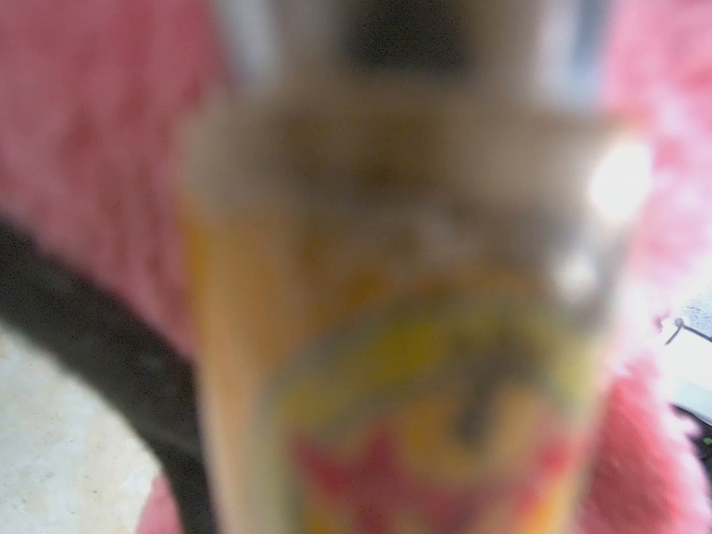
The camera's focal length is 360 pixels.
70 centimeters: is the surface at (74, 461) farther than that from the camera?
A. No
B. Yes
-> A.
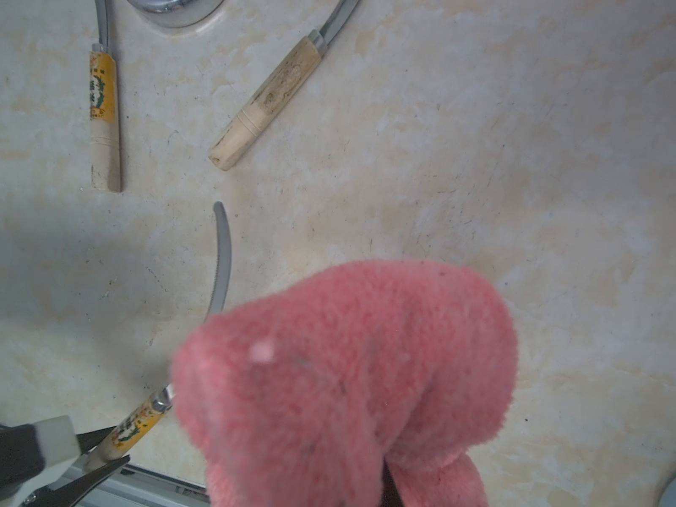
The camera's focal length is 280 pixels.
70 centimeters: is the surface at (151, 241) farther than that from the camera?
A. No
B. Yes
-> A.
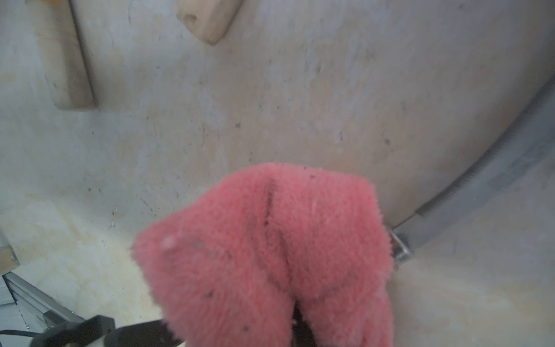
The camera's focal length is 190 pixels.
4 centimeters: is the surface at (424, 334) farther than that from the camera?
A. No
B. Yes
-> B.
